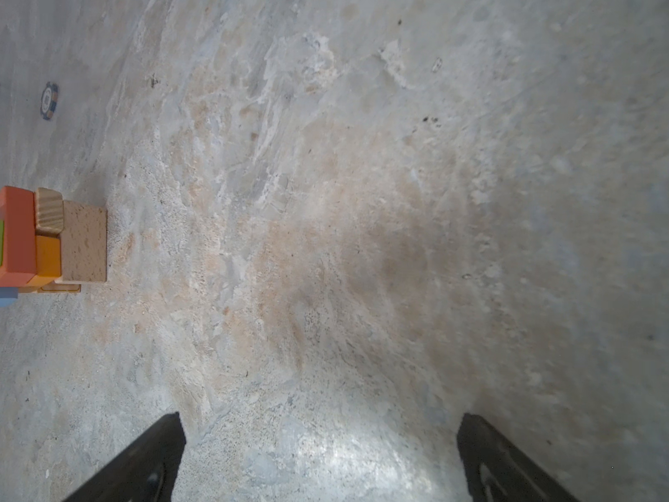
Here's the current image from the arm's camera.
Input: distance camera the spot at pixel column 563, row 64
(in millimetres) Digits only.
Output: 100
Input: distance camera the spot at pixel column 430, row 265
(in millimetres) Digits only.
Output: 111
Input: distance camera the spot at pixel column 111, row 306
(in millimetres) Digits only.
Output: 216
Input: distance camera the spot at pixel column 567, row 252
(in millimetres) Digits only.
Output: 93
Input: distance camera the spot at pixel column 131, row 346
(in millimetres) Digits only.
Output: 199
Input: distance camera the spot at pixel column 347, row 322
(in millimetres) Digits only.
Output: 124
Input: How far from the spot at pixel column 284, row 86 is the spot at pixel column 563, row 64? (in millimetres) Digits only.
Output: 118
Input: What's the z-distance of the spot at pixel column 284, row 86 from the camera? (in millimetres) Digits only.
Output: 155
